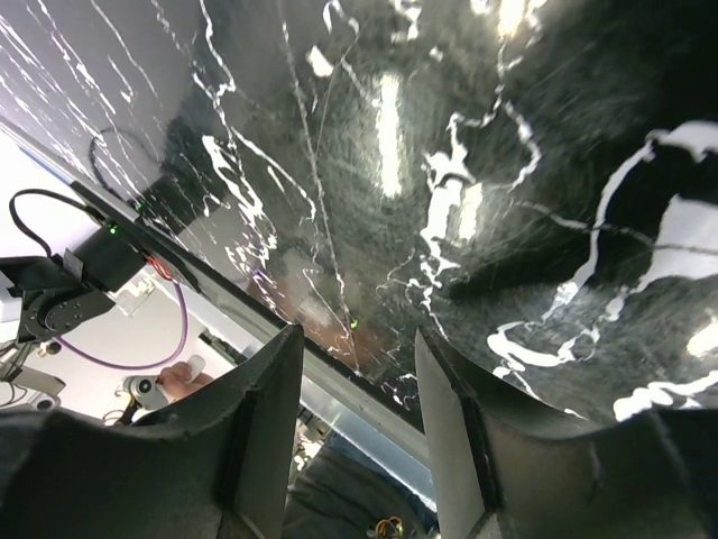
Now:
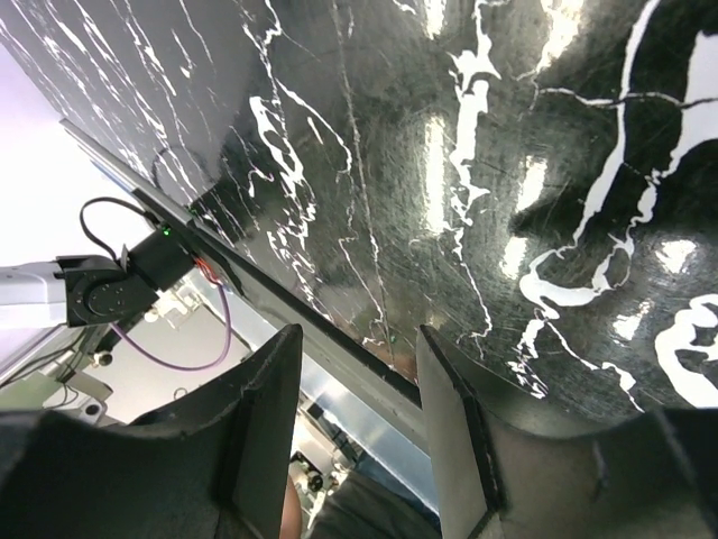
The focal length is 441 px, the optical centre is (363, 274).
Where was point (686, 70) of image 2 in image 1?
[658, 221]
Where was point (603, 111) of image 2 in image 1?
[576, 232]
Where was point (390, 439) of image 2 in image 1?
[355, 423]
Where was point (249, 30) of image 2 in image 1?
[199, 79]
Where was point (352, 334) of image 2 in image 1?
[317, 341]
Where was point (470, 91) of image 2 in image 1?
[443, 186]
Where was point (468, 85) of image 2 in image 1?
[440, 181]
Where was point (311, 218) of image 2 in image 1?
[272, 246]
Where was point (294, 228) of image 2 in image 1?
[254, 250]
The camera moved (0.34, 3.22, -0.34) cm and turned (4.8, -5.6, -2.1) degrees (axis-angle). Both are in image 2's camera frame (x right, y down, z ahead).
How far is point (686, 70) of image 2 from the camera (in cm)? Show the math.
In image 1: (658, 221)
Lens distortion: small
Without the rotation = (658, 221) rotated by (-4.8, 5.6, 2.1) degrees = (724, 268)
Disparity in y = 268 − 70 = 198 px
Pixels from centre = 268 − 274 = -6 px
Depth = (focal length × move down − pixels from centre × move ahead) / disparity = (441 × 3.22 − (-6) × (-0.34)) / 198 = (1420.02 − 2.04) / 198 = 1417.98 / 198 = 7.2 cm
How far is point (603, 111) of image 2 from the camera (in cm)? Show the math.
In image 1: (576, 232)
Lens distortion: small
Without the rotation = (576, 232) rotated by (-4.8, 5.6, 2.1) degrees = (632, 277)
Disparity in y = 277 − 111 = 166 px
Pixels from centre = 277 − 274 = 3 px
Depth = (focal length × move down − pixels from centre × move ahead) / disparity = (441 × 3.22 − 3 × (-0.34)) / 166 = (1420.02 − (-1.02)) / 166 = 1421.04 / 166 = 8.6 cm
